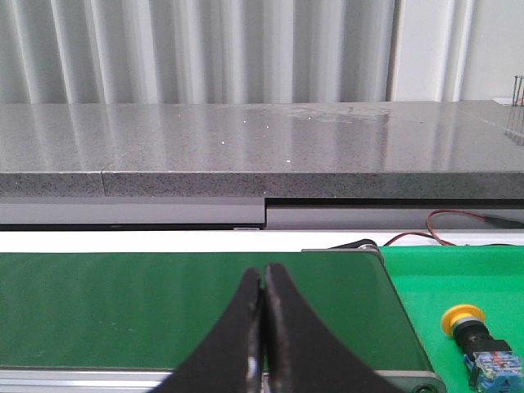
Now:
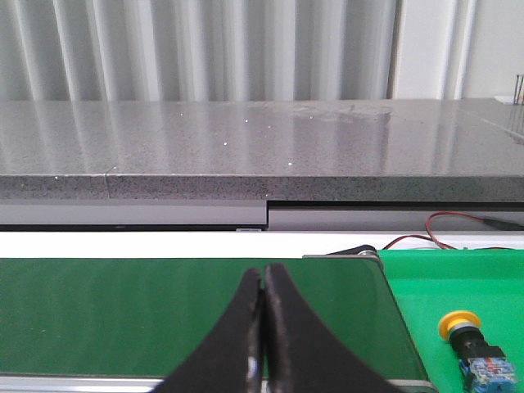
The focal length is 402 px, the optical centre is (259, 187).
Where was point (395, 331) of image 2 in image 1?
[396, 323]
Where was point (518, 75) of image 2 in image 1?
[517, 77]
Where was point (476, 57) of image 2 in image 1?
[475, 59]
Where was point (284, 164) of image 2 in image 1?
[282, 162]
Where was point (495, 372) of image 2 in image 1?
[502, 366]
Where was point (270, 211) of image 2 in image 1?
[268, 210]
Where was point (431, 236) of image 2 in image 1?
[432, 233]
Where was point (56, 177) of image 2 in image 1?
[50, 174]
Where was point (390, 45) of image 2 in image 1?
[389, 47]
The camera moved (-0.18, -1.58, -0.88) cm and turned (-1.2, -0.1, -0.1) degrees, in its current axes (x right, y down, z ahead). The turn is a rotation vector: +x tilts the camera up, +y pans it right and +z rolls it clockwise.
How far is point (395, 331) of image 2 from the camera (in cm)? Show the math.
Match in image 1: (396, 323)
Lens distortion: small
With the camera's turn undone = (396, 323) rotated by (1.2, 0.1, 0.1) degrees = (396, 314)
Parallax in y = 314 - 331 = -17 px
Pixels from centre = 314 - 187 = 127 px
Depth = (focal length * move down - pixels from centre * move ahead) / parallax = (402 * (-1.58) - 127 * (-0.88)) / (-17) = (-635.16 - (-111.76)) / (-17) = -523.4 / (-17) = 30.8 cm
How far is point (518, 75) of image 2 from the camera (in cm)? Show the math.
Match in image 1: (517, 77)
Lens distortion: small
With the camera's turn undone = (517, 77) rotated by (1.2, 0.1, 0.1) degrees = (520, 68)
Parallax in y = 68 - 75 = -7 px, too small to triangulate
Depth: about 104.6 cm
